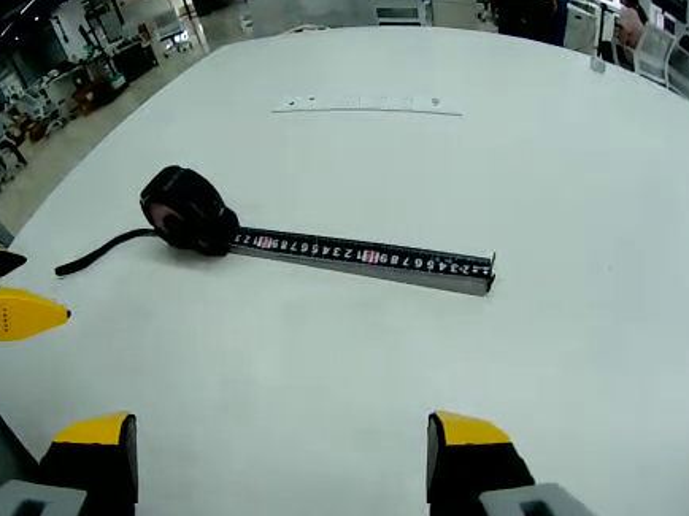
Relative to the camera, the surface at 146,18 sits at a depth of 3.881 m.
The distance from the camera to the surface at 408,348 is 0.236 m.
The estimated depth of the surface at 37,215 from the camera is 0.439 m.
